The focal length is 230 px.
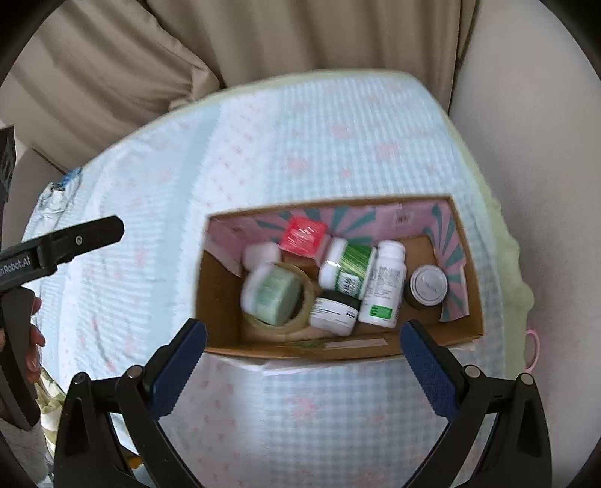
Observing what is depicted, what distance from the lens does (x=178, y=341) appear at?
83 mm

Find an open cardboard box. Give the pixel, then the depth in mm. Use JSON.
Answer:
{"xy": [221, 296], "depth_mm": 292}

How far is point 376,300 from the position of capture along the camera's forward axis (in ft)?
0.836

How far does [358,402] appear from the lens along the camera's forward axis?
0.819 ft

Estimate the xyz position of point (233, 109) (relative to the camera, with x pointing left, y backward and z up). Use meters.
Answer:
(0.189, -0.527, 0.411)

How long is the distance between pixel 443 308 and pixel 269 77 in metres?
0.847

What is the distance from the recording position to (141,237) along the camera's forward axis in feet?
1.429

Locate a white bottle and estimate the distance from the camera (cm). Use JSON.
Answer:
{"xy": [382, 285], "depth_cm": 25.9}

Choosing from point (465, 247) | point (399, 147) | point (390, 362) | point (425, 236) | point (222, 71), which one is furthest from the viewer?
point (222, 71)

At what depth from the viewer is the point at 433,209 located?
0.820 feet

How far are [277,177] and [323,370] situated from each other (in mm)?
332

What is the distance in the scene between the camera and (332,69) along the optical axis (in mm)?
605

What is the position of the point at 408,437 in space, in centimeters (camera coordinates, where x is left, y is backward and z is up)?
(-14.4, -21.3, -24.3)

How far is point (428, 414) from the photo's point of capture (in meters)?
0.221

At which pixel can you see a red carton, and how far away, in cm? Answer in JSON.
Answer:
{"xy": [304, 234], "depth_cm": 24.3}

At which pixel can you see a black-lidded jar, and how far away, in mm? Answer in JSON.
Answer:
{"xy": [334, 311], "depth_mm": 256}

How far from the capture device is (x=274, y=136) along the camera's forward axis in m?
0.452

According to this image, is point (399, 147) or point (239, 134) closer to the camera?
point (399, 147)

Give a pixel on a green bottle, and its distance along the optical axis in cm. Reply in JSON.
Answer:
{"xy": [347, 268], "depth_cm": 25.8}

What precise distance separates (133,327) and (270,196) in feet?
1.253

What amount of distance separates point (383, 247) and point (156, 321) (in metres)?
0.405

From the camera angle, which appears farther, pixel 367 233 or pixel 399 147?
pixel 399 147

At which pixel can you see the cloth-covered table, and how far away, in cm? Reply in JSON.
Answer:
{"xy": [301, 150], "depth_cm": 41.9}
